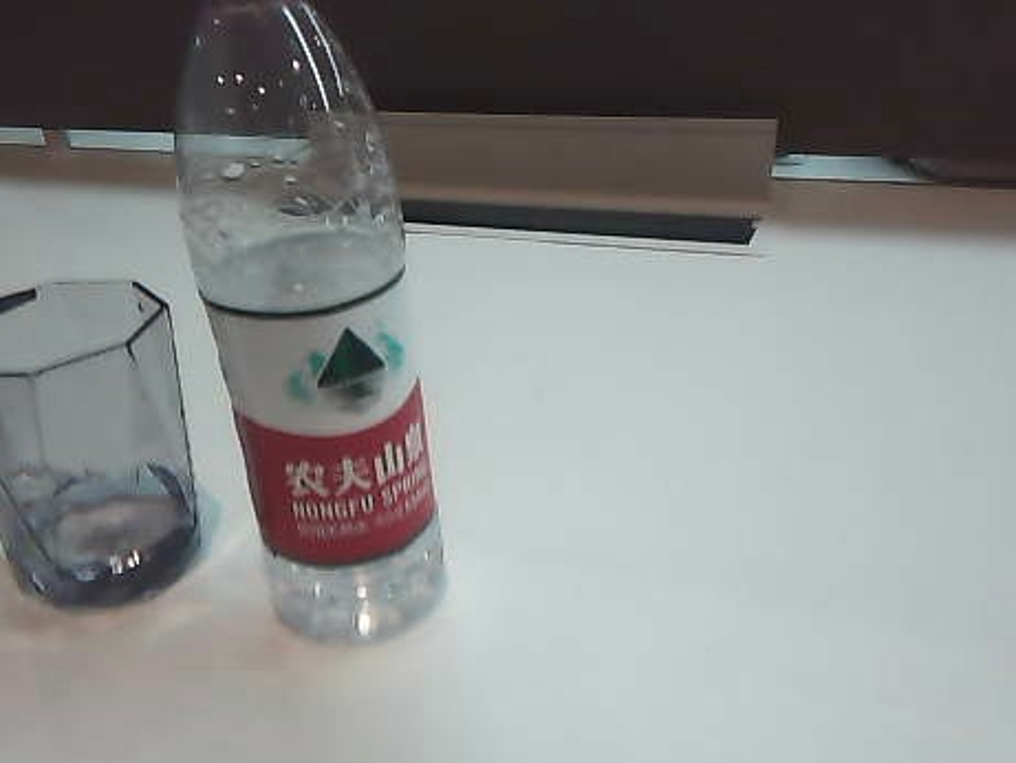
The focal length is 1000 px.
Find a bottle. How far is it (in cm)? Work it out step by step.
Location: (289, 203)
Edge pixels: (201, 294), (402, 245)
Span in pixels = √((402 - 201)² + (294 - 245)²) = 207 px
Real span ≈ 5.9 cm
Depth = focal length × real span / span in pixels = 1000 × 5.9 / 207 = 28.5 cm
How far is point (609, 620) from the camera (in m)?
0.342
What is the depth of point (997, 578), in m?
0.346
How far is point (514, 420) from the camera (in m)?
0.463
